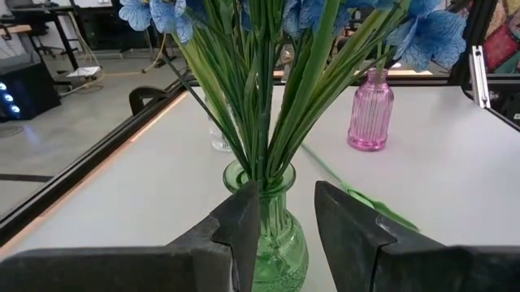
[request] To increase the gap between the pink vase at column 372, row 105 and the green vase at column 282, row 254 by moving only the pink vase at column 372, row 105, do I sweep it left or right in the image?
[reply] right
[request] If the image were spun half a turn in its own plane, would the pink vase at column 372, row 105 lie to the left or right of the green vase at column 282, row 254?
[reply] left
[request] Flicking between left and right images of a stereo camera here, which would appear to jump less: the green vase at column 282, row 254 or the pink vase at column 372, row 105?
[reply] the pink vase
